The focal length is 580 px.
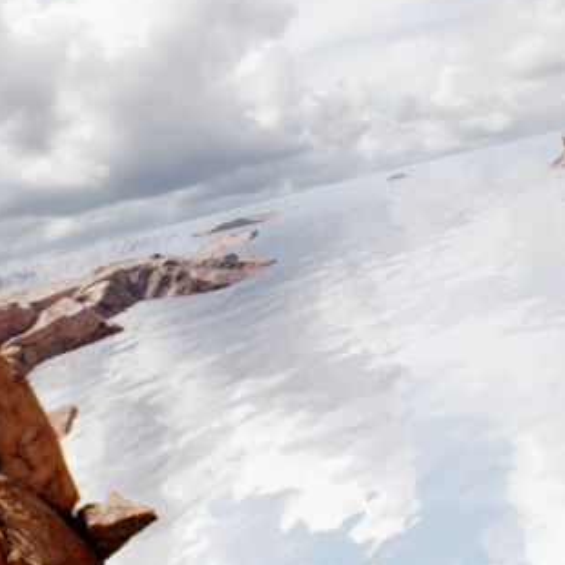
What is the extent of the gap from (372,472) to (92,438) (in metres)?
39.7

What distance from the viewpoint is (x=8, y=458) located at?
54.5 meters

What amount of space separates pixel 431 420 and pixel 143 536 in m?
25.7

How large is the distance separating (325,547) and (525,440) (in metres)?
17.6

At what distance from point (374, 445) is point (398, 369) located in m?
16.1

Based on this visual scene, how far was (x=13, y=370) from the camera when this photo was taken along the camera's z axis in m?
61.8

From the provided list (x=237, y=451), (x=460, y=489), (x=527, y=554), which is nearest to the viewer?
(x=527, y=554)

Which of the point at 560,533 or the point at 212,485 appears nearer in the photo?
the point at 560,533

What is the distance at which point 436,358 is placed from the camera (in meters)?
68.3

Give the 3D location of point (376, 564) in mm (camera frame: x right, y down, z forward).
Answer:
(6271, 17208, 39996)

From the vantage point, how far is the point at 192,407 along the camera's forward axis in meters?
76.5

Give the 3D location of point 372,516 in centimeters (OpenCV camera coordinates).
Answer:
(680, 1615, 4466)

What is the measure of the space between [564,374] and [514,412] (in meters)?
7.94

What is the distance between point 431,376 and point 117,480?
32998 mm

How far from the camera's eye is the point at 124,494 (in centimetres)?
5973

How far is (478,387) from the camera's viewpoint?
58378 mm

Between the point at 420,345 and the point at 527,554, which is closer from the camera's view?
the point at 527,554

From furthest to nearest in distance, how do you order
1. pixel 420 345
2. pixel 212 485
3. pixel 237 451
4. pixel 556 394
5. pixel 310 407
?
pixel 420 345, pixel 310 407, pixel 237 451, pixel 212 485, pixel 556 394

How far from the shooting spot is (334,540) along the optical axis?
4359cm

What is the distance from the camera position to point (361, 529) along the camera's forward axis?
43.7 metres

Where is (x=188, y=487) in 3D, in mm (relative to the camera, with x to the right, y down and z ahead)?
(-7807, 17525, 57260)

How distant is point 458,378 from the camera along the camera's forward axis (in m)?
61.7

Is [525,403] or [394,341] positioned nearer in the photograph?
[525,403]
